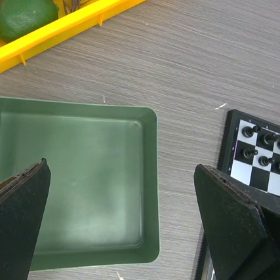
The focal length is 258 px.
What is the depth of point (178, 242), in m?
0.352
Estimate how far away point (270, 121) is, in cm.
42.1
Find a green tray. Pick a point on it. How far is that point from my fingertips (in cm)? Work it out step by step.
Where the fingertips would meet: pixel (123, 170), depth ≈ 14.9 cm
Green tray: pixel (18, 144), depth ≈ 32.9 cm
Forward = object depth - fingertip depth = 32.9 - 14.9 = 18.0 cm
Right of the fingertips ≈ -13.9 cm
Down from the fingertips ≈ -1.0 cm
Straight-line distance = sqrt(forward^2 + right^2 + down^2) = sqrt(18.0^2 + (-13.9)^2 + (-1.0)^2) = 22.8 cm
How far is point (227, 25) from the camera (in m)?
0.435
